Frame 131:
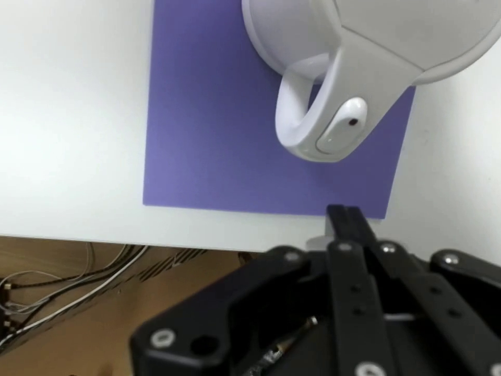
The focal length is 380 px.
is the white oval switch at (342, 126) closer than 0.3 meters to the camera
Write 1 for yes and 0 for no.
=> 1
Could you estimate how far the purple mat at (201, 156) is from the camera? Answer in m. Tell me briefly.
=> Somewhere near 0.369 meters.
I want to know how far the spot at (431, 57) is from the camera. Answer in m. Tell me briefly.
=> 0.193 meters.
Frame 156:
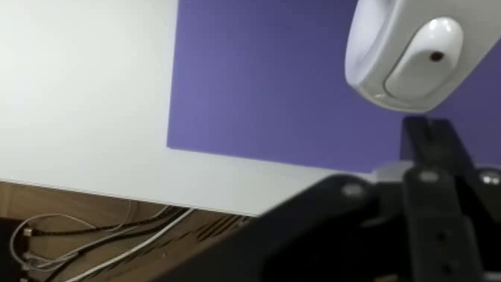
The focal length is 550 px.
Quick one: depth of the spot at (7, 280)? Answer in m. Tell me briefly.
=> About 1.276 meters.
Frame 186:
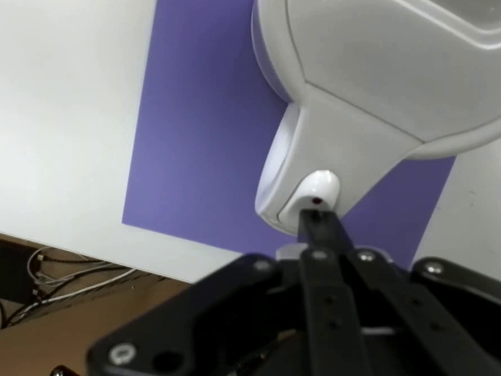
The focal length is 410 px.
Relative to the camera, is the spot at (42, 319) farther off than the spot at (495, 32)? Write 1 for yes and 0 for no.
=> 1
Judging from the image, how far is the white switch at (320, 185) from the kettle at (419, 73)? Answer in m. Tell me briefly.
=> Just about 0.056 meters.
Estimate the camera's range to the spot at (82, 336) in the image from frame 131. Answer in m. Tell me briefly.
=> The depth is 0.863 meters.
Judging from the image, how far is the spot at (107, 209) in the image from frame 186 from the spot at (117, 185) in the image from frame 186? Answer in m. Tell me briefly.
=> I get 0.025 meters.
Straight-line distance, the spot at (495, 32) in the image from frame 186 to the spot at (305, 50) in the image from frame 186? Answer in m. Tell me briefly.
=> approx 0.065 meters
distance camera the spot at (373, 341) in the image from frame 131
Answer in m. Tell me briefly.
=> 0.075 meters, roughly.
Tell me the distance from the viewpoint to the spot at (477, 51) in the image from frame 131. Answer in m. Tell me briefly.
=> The depth is 0.198 meters.
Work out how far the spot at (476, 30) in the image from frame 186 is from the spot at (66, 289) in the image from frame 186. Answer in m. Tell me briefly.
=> 1.288 meters
